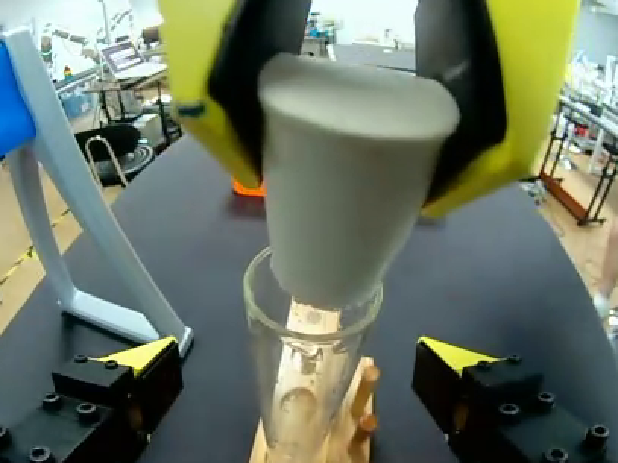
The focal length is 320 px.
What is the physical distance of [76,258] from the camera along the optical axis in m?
0.335

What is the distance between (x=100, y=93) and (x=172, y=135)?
950 mm

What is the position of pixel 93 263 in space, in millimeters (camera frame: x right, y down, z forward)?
(-264, 41, 331)

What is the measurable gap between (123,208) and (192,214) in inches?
4.65

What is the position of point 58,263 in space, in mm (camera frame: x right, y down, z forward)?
(-236, 32, 237)

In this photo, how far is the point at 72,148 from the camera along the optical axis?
15.1cm

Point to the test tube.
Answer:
[309, 377]

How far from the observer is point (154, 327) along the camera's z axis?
23.1 centimetres

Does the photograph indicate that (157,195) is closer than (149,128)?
Yes

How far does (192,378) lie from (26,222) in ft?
0.635

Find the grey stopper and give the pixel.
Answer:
[348, 170]

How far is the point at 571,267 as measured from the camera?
33.7cm

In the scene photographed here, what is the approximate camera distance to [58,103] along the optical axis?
13.7 cm

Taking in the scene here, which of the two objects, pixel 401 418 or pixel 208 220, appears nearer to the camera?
pixel 401 418

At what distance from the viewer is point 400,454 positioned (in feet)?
0.613

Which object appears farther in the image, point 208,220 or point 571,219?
point 571,219

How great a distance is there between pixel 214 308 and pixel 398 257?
20.7cm

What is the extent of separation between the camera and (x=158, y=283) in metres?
0.316

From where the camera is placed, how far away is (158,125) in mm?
2306
